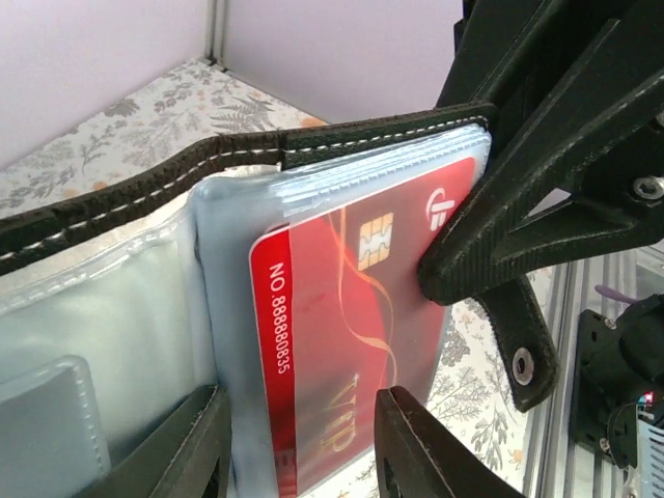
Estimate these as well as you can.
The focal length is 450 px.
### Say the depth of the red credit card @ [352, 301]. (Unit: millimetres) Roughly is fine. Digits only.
93

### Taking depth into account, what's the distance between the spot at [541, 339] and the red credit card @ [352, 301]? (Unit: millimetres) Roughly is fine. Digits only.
58

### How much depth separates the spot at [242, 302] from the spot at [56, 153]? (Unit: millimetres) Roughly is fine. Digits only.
502

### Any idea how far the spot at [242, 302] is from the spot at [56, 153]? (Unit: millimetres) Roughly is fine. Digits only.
634

